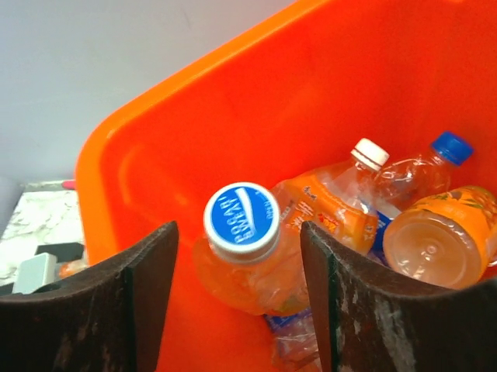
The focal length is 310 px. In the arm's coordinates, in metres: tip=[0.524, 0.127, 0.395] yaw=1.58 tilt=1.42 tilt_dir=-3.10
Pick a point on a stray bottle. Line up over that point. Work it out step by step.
Stray bottle: at (234, 252)
Spot straight below the gripper: (246, 238)
Error right in the image ≈ -0.007 m
Error up in the image ≈ -0.006 m
Image right, in the arm's axes = (cos(yaw), sin(yaw)) = (cos(1.58), sin(1.58)) = (-0.009, 1.000)
Image up, in the arm's axes = (-sin(yaw), cos(yaw)) = (-1.000, -0.009)
Move = error right × image right + error up × image up = -0.007 × (-0.009, 1.000) + (-0.006) × (-1.000, -0.009) = (0.006, -0.007) m
Target = tip + move = (0.524, 0.127) + (0.006, -0.007) = (0.530, 0.120) m
Length of the move = √(0.006² + (-0.007)²) = 0.009 m
Lined up before moving (within 0.02 m)? 0.009 < 0.02, so yes
